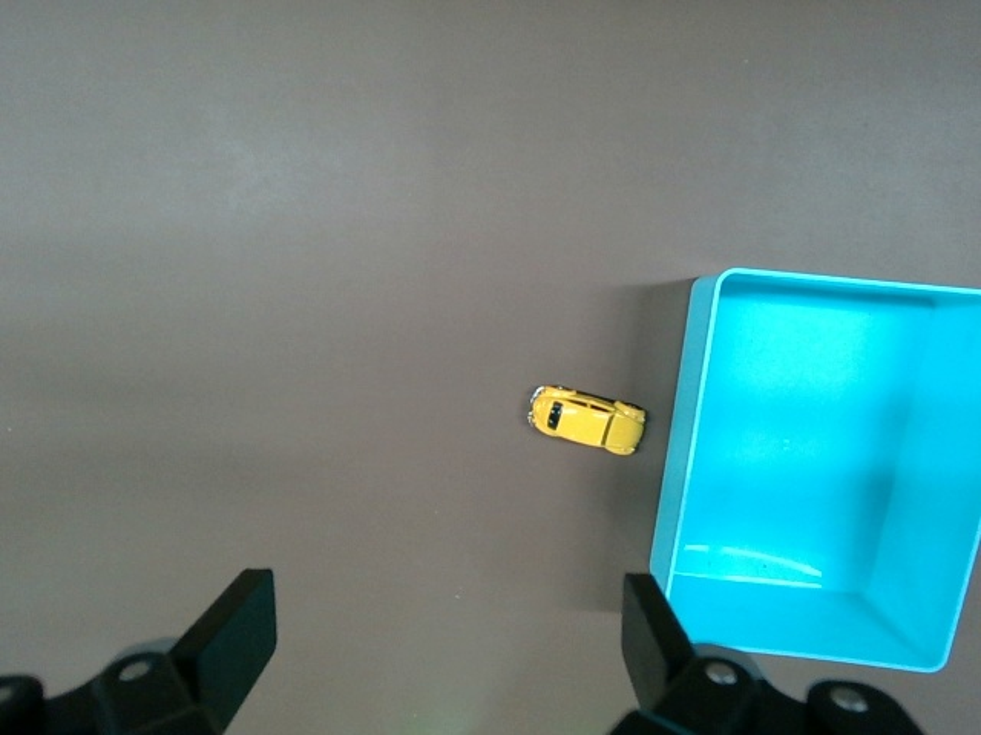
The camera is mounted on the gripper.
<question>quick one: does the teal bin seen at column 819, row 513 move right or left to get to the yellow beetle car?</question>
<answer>left</answer>
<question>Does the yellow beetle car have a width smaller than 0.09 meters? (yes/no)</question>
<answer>yes</answer>
